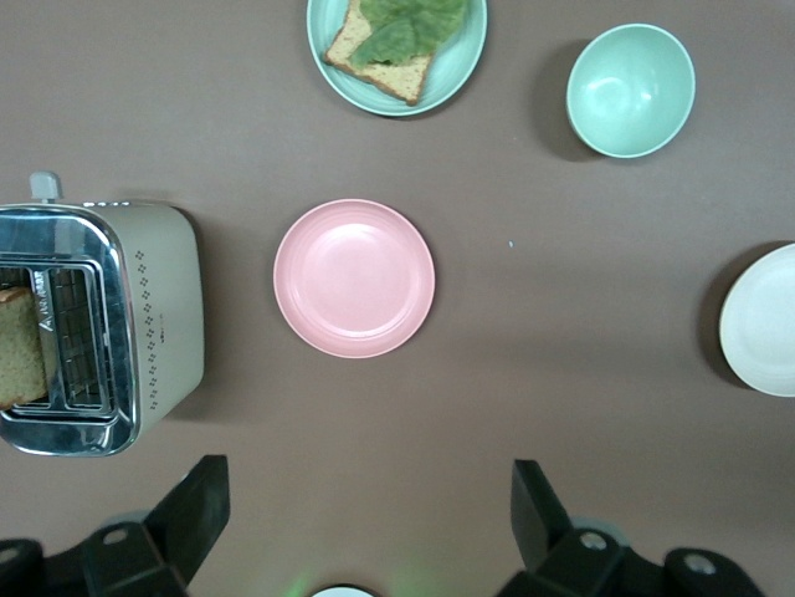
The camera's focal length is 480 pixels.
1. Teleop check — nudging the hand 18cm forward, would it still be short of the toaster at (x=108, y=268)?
yes
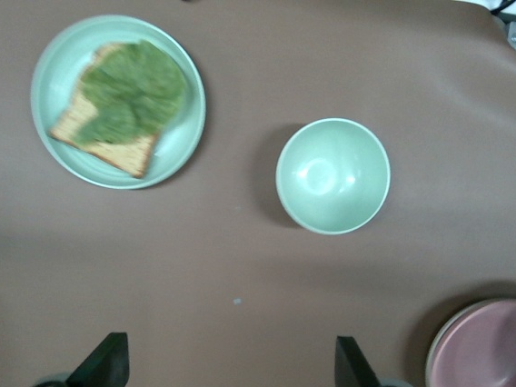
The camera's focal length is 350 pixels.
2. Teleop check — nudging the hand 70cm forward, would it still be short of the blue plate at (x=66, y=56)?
no
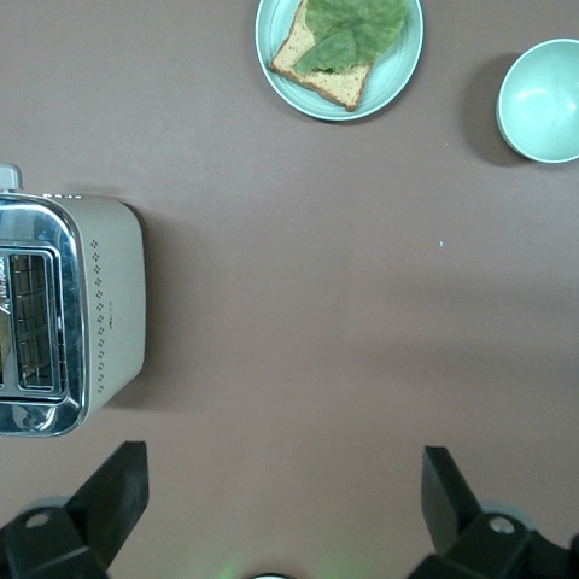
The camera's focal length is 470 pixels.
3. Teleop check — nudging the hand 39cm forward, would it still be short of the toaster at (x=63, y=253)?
no
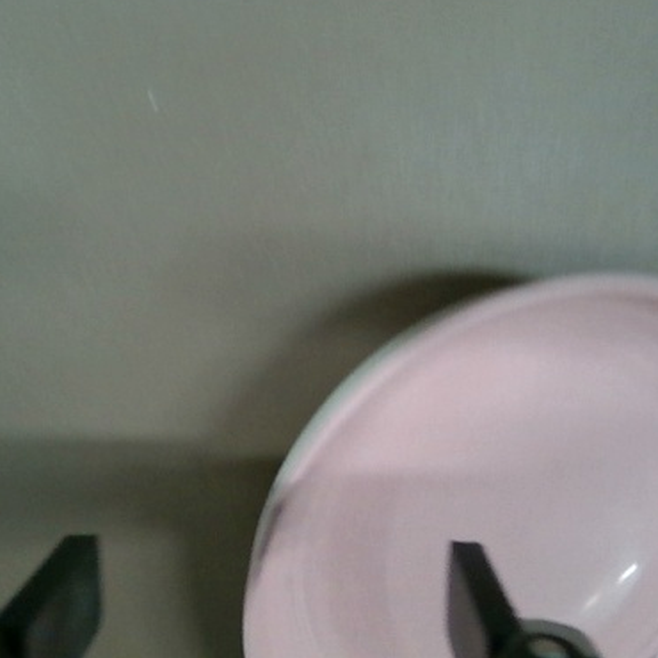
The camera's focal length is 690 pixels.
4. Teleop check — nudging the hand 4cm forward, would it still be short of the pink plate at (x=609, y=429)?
yes
